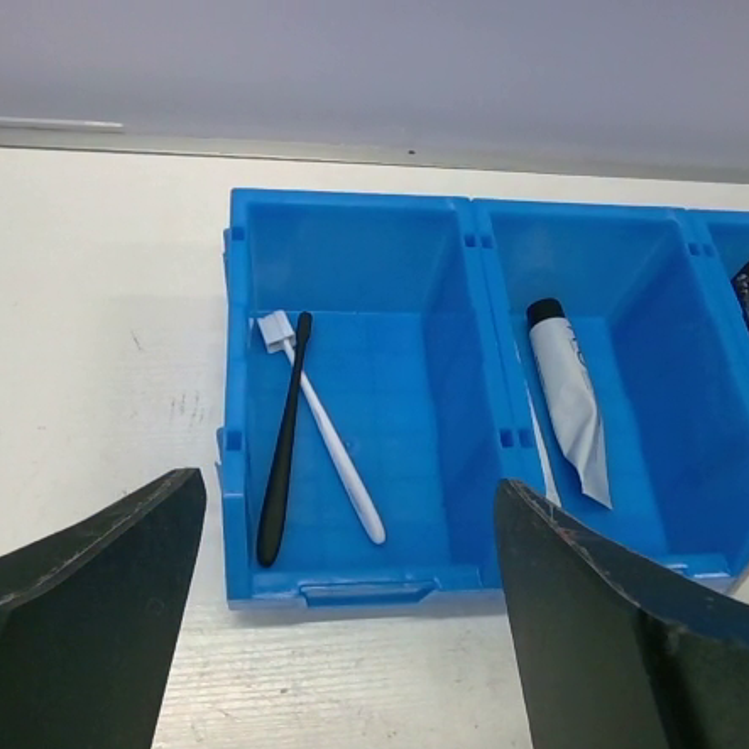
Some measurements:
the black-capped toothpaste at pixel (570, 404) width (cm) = 3.3
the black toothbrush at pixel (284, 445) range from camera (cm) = 42.8
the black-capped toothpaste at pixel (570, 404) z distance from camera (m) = 0.456
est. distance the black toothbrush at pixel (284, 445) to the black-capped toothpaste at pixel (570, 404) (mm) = 196
